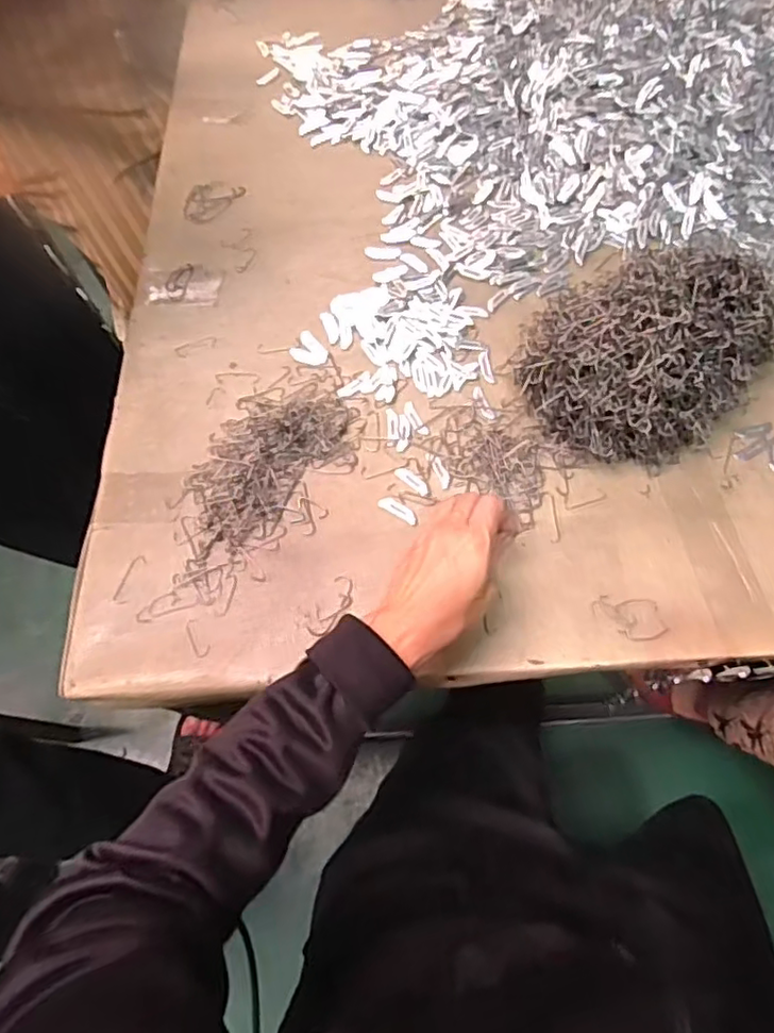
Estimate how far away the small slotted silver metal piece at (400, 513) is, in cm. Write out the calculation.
Endpoints: (379, 500), (417, 521)
Physical span ≈ 3.7 cm
Span in the image = sqrt((417 - 379)^2 + (521 - 500)^2) = 43 px
Focal length ≈ 650 px
Distance from the camera = focal length * physical span / span in the image = 650 * 3.7 / 43 = 55.9 cm
